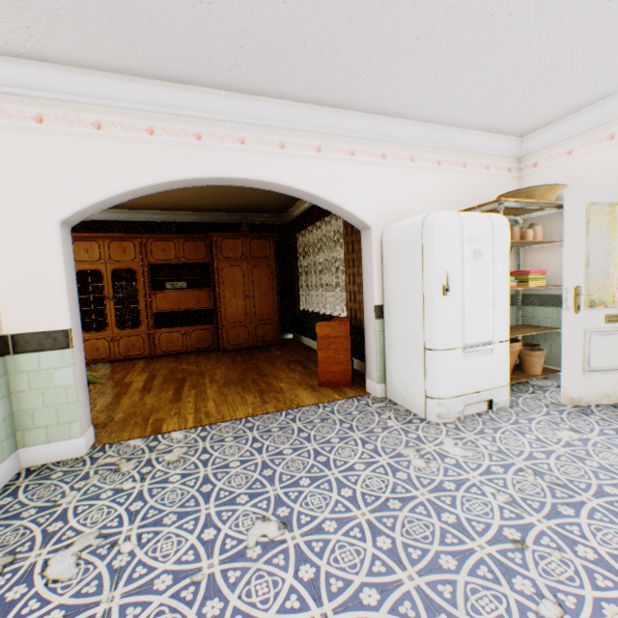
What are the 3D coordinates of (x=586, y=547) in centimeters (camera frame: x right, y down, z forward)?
(142, 121, 158)

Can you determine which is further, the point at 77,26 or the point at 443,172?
the point at 443,172

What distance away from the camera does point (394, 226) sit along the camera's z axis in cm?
341

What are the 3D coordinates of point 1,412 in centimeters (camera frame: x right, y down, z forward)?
(-237, 80, 238)

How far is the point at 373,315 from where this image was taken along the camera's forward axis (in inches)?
146

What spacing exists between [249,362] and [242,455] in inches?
128

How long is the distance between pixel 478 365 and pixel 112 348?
6.54 m

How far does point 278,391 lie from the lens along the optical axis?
4121mm

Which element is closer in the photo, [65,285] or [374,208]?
[65,285]

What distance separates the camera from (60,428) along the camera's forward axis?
266 cm

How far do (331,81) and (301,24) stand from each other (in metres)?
0.68

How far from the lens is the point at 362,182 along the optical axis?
11.5ft

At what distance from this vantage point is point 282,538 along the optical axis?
1.72 metres

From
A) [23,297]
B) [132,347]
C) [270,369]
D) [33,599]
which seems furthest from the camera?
[132,347]

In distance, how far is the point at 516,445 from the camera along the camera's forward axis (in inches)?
100.0

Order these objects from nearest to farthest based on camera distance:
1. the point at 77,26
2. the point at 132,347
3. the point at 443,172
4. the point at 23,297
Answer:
the point at 77,26 < the point at 23,297 < the point at 443,172 < the point at 132,347

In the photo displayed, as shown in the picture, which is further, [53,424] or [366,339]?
[366,339]

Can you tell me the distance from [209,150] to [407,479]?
3257 mm

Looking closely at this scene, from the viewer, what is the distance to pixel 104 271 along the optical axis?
6168 millimetres

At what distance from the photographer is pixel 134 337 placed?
21.0ft

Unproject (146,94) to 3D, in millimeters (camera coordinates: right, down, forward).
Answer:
(-1407, -1858, 2672)

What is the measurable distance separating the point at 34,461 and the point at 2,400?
0.61 metres

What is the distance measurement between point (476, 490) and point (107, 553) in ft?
7.32
